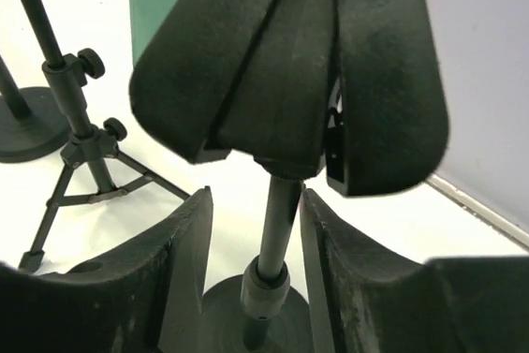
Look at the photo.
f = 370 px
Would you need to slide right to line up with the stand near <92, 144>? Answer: nope
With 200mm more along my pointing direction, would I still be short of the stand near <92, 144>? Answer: nope
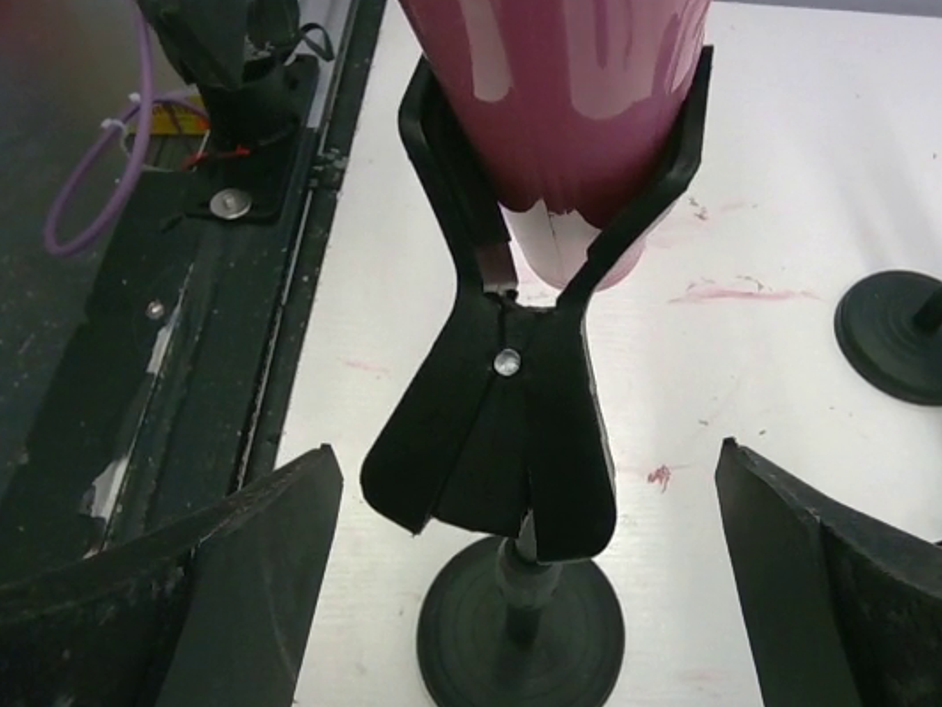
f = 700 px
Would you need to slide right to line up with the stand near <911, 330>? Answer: yep
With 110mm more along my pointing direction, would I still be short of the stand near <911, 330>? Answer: yep
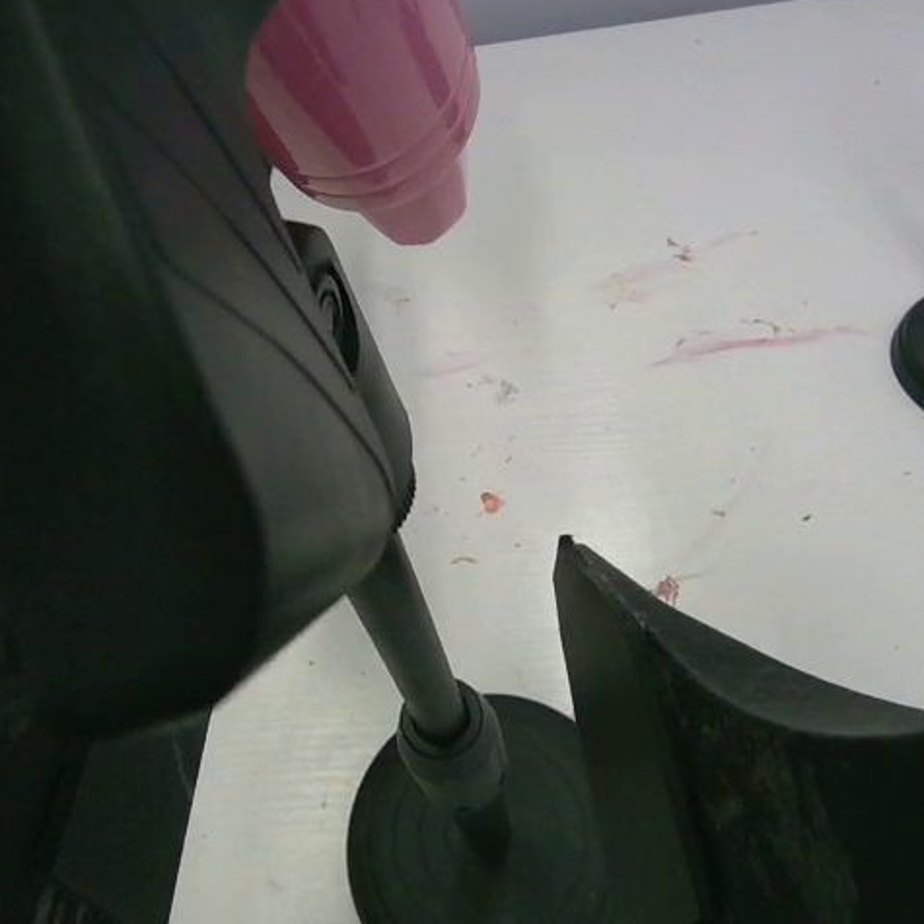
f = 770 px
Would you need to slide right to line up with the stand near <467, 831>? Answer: yep
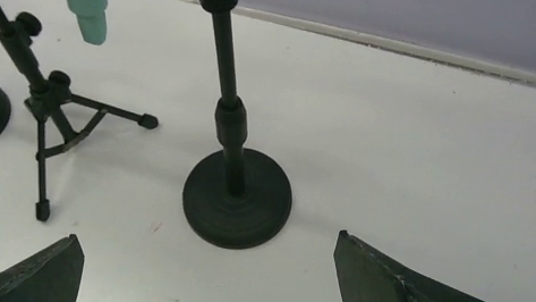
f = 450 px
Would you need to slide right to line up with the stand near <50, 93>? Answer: nope
